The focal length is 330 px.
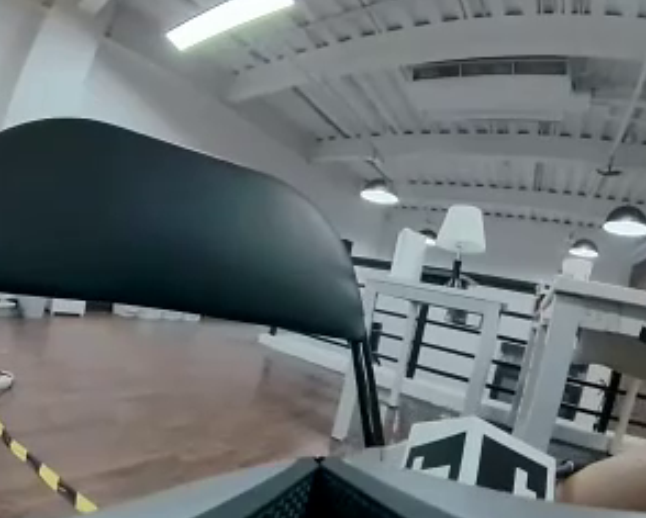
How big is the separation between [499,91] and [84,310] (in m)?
4.20

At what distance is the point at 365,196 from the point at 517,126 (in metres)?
2.06

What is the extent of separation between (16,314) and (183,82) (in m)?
2.78

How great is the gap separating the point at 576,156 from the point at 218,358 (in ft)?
14.27

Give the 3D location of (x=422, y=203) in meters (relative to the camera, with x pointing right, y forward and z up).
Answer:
(1.563, 5.130, 0.896)

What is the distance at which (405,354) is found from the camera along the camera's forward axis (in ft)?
6.49

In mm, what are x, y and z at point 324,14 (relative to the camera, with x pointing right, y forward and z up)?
(24, 2627, 2160)

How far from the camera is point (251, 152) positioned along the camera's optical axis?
407.9 centimetres

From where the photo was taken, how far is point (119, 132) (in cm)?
29.3

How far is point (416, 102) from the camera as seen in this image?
10.632 ft

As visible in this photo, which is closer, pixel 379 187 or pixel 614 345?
pixel 614 345

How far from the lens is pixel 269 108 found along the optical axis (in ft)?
13.86

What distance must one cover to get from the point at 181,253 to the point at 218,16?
252.0 cm

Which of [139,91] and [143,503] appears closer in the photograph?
[143,503]

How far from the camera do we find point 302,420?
1485 mm

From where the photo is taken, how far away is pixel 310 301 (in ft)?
1.14

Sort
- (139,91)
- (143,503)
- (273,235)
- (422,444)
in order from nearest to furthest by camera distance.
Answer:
(143,503)
(422,444)
(273,235)
(139,91)

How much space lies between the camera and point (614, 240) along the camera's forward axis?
4195 millimetres

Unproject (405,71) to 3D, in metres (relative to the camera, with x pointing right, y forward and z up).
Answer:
(0.815, 3.097, 1.878)

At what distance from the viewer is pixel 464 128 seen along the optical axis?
13.050 feet

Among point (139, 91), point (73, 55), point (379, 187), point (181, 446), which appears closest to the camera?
point (181, 446)

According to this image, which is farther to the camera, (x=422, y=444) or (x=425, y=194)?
(x=425, y=194)

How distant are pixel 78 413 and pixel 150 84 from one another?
315.9 cm
